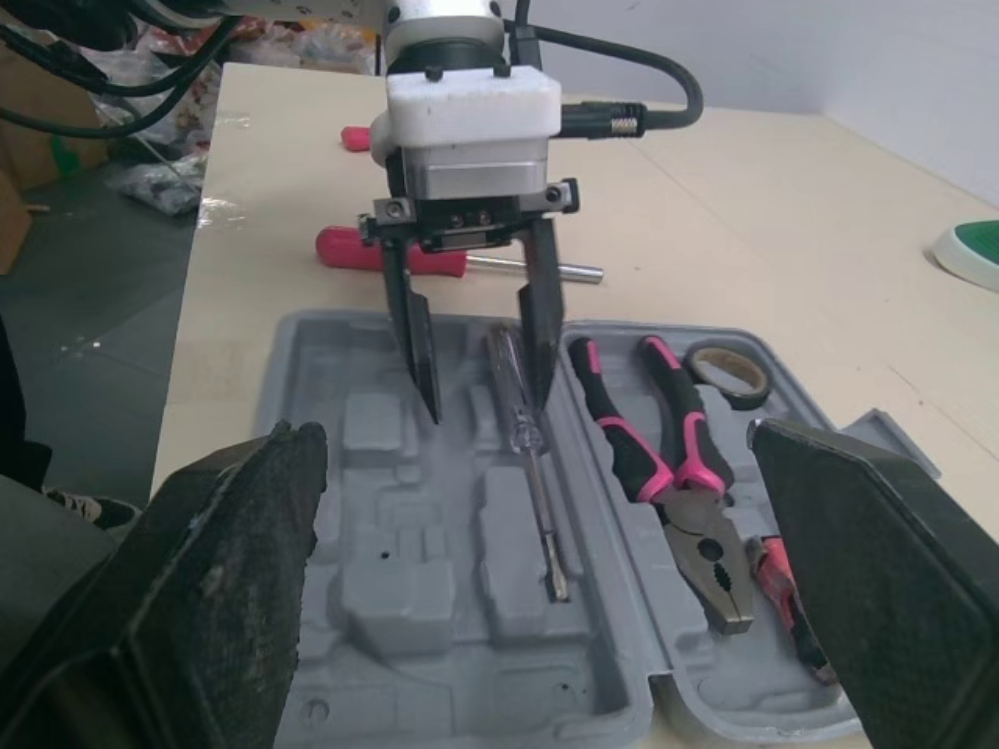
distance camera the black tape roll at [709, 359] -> 313 mm
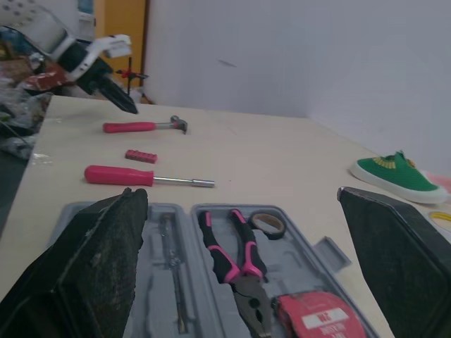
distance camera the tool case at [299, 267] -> 266 mm
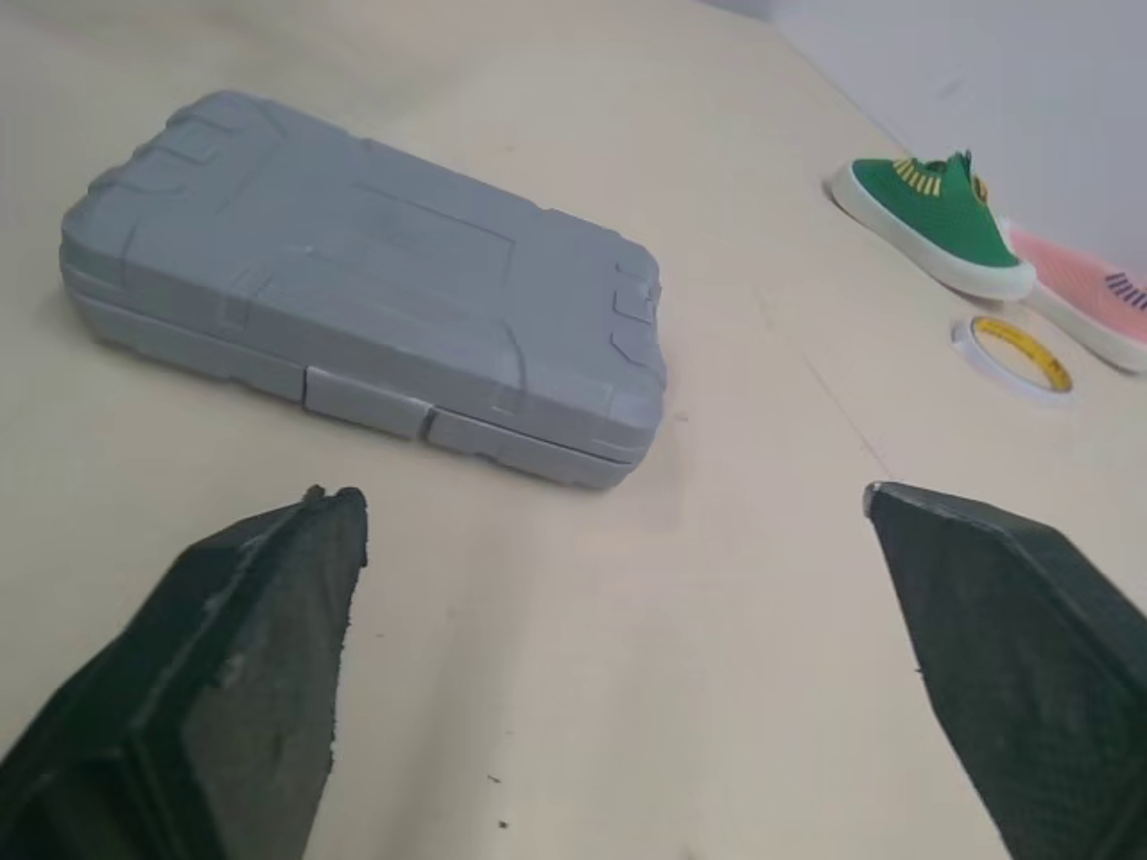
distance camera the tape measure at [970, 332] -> 464 mm
